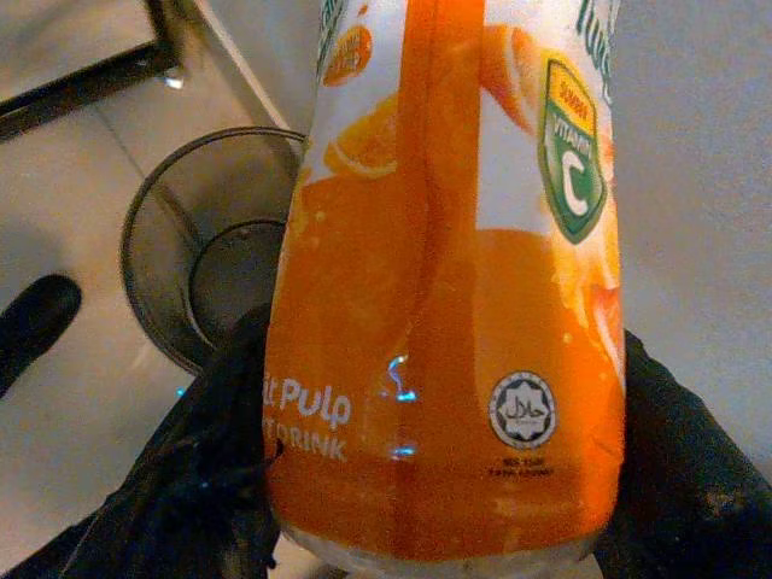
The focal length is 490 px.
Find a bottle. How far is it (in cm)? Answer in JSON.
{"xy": [443, 386], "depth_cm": 5.7}
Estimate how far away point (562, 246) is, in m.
0.06
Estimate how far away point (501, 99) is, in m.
0.06
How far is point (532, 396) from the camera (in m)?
0.06
